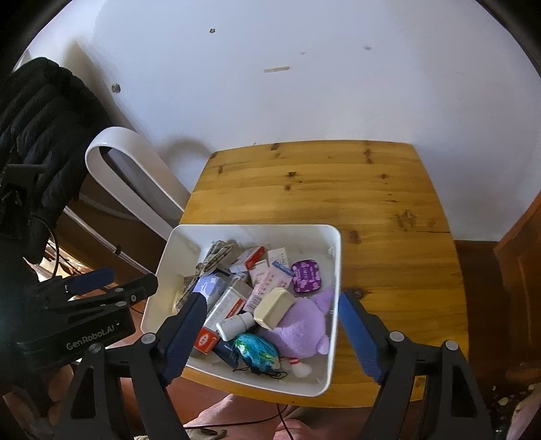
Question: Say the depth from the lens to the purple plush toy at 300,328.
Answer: Around 25.9 cm

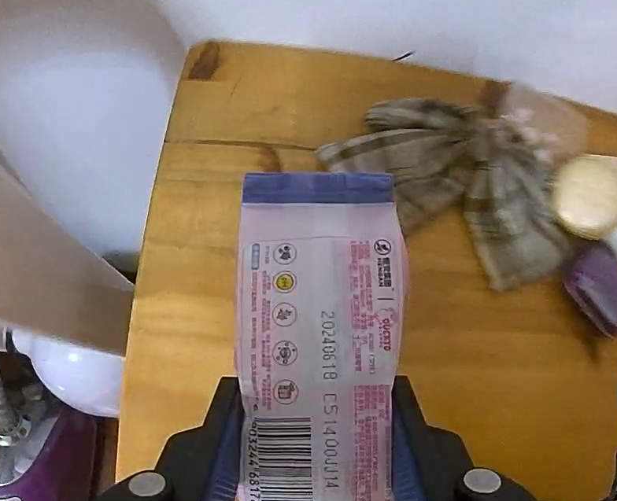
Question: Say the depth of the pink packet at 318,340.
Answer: Around 12.0 cm

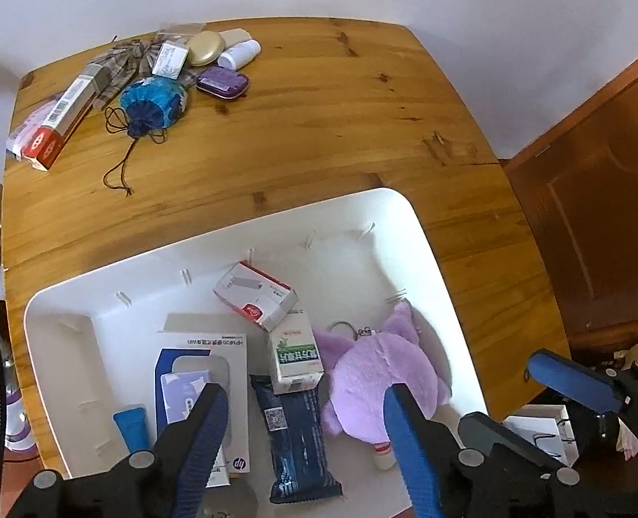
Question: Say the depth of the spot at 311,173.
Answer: Around 32.5 cm

